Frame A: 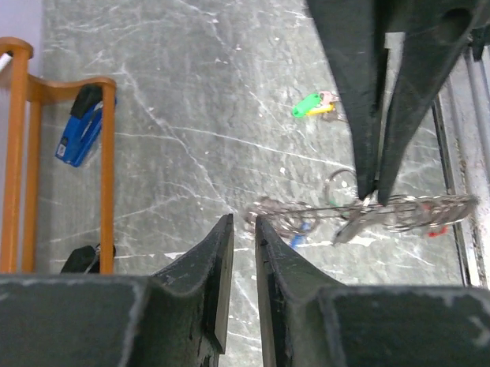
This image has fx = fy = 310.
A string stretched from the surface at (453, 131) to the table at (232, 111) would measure 33.1 cm.
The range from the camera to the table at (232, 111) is 51.8 cm.
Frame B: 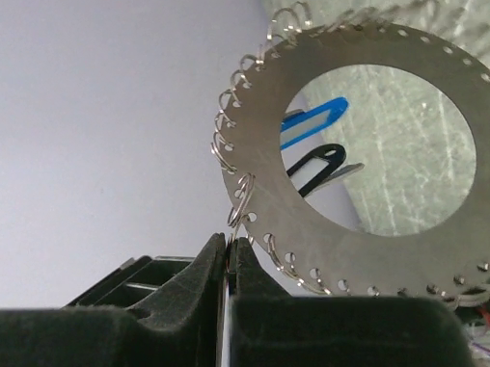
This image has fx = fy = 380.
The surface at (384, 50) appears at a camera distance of 18.0 cm.
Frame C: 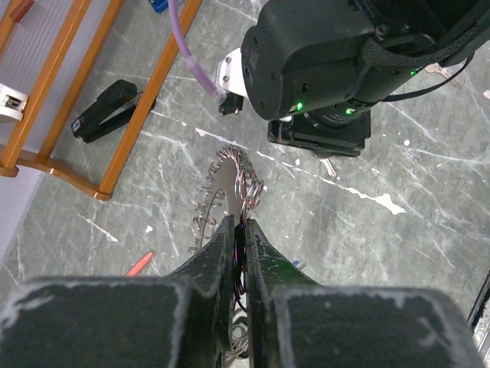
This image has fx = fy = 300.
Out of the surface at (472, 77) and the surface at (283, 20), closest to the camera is the surface at (283, 20).
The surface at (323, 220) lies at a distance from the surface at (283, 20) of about 29.5 cm.
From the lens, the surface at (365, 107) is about 23.9 cm away.
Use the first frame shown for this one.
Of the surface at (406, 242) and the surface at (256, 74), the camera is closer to the surface at (406, 242).
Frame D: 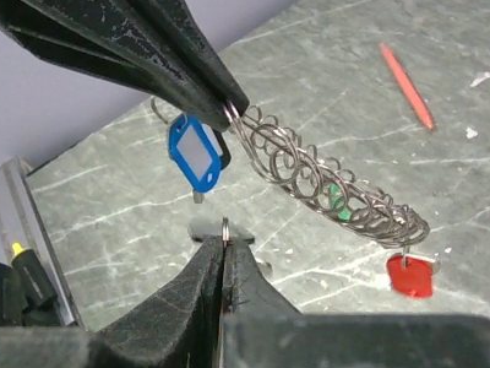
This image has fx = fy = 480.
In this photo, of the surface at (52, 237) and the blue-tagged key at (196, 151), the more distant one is the surface at (52, 237).
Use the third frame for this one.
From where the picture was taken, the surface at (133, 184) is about 51.1 cm away.
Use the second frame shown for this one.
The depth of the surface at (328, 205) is 77.5 cm.
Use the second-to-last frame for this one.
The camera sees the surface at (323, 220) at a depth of 40.3 cm.
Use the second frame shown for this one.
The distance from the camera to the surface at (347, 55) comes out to 18.1 cm.
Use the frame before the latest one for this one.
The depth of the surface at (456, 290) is 34.5 cm.
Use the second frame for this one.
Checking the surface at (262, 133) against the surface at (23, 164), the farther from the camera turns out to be the surface at (23, 164).
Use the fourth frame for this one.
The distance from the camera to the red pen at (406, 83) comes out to 54.2 cm.
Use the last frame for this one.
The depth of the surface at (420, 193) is 46.8 cm.
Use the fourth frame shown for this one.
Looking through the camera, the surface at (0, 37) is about 54.8 cm away.
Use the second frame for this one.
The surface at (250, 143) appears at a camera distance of 17.5 cm.
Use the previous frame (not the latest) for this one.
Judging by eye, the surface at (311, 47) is 15.3 cm from the camera.
